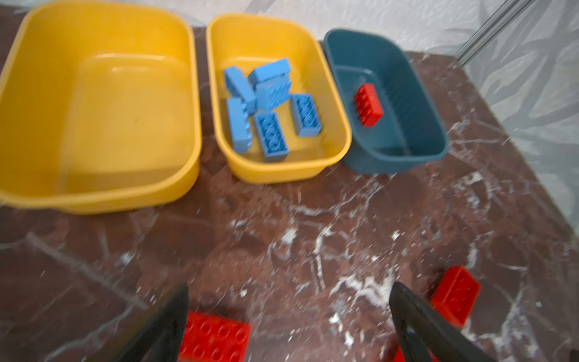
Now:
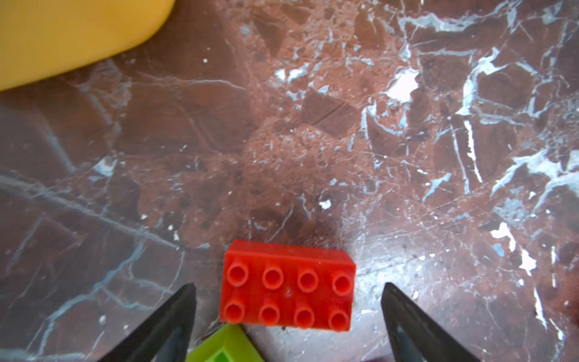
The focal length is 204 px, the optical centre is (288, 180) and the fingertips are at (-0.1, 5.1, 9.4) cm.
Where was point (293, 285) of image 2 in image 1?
[214, 334]
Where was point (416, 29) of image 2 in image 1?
[297, 211]
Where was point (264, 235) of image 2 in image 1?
[206, 308]
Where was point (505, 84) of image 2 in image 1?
[334, 241]
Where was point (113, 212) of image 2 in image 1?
[121, 284]
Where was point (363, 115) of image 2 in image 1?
[269, 247]
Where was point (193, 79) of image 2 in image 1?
[189, 218]
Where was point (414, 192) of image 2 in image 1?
[290, 291]
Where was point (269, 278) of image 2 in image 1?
[202, 330]
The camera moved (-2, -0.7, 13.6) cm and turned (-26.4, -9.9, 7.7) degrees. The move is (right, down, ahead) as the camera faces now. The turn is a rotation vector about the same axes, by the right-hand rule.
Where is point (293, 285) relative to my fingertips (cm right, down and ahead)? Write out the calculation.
Same point in image 1: (214, 334)
Lens distortion: small, but non-square pixels can throw off triangulation
Depth by eye ≈ 9.7 cm
Right of the camera ≈ 0.2 cm
Down from the camera ≈ 4.7 cm
From the fingertips = (right, down, depth) - fingertips = (0.2, 4.7, 9.7) - (-0.1, 5.1, 9.4) = (0.3, -0.4, 0.3) cm
Between the fingers? yes
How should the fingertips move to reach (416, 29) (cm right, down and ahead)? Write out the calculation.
Same point in image 1: (297, 211)
Lens distortion: small
Corrected for the turn = (297, 211) rotated by (26.4, 9.9, -7.7) degrees = (332, 110)
Disparity in x = 332 - 416 = -84 px
Pixels from centre = 332 - 288 = 44 px
Depth = (focal length · move right - pixels from centre · move ahead) / disparity = (204 · (-2) - 44 · 13.6) / (-84) = (-408 - 598.4) / (-84) = -1006.4 / (-84) = 12.0 cm
Right of the camera ≈ 7.6 cm
Down from the camera ≈ -8.3 cm
From the fingertips = (right, down, depth) - fingertips = (7.6, -8.3, 12.0) - (-0.1, 5.1, 9.4) = (7.7, -13.4, 2.6) cm
Between the fingers? no
